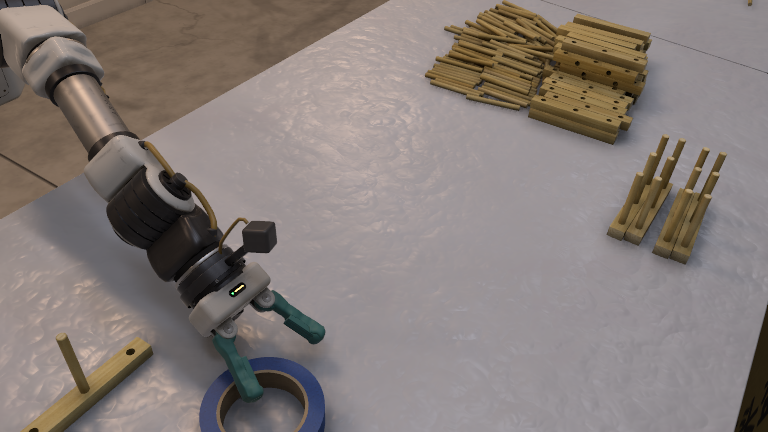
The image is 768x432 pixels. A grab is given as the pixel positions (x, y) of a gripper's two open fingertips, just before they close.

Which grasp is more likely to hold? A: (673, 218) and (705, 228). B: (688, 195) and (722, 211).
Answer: A

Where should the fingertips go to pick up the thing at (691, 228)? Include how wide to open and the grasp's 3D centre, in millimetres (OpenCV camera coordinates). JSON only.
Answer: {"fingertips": [[693, 184], [706, 226]], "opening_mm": 83, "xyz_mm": [384, -14, 772]}

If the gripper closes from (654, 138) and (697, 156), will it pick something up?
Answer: No

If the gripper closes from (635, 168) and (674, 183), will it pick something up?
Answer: Yes

